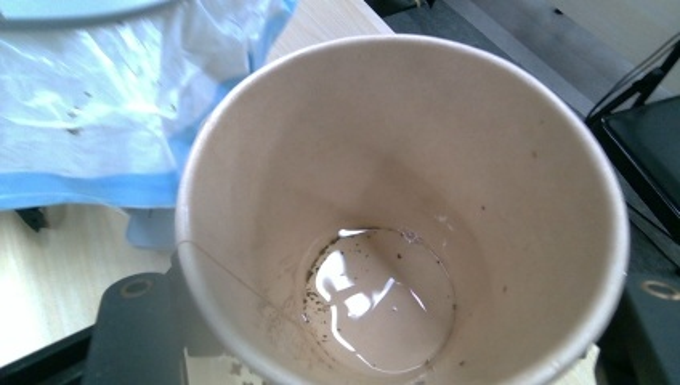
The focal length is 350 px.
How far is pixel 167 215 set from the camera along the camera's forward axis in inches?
12.61

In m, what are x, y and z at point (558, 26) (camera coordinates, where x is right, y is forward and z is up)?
(1.106, 1.743, 0.835)

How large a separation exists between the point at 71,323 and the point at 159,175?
0.765 ft

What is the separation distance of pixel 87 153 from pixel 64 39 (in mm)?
49

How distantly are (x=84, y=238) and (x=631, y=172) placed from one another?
3.306ft

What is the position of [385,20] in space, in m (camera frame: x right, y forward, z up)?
(0.217, 1.627, 0.806)

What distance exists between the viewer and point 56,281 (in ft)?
1.026

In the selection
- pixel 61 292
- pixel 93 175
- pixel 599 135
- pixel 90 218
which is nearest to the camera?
pixel 93 175

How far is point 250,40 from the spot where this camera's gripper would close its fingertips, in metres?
0.126

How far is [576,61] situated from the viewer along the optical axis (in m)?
1.619

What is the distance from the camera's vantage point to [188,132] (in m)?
0.162

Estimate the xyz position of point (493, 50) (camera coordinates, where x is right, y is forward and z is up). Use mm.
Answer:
(712, 1606, 656)

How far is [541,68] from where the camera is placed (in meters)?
1.581

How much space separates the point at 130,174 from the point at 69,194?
4.8cm

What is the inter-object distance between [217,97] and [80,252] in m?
0.256

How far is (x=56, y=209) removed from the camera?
0.344 m

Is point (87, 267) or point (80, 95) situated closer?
point (80, 95)

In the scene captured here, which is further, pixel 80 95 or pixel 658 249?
pixel 658 249

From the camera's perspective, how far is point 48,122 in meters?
0.152

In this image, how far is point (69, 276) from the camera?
1.035 ft

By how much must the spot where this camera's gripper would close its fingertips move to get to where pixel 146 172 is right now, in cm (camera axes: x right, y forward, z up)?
(-9.9, 5.0, 1.6)

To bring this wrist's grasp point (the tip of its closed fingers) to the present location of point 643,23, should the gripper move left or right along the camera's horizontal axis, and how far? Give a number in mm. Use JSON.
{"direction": "right", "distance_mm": 1013}

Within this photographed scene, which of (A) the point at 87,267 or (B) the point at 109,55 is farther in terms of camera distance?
(A) the point at 87,267

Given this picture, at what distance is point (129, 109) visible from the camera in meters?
0.148

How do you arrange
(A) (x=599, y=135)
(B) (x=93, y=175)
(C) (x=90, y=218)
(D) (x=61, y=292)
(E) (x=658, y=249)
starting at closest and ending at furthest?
(B) (x=93, y=175)
(D) (x=61, y=292)
(C) (x=90, y=218)
(A) (x=599, y=135)
(E) (x=658, y=249)

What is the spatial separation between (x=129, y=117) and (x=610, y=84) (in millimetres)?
1957

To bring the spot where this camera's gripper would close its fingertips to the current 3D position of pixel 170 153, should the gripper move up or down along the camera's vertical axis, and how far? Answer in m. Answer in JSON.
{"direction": "up", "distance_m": 0.024}
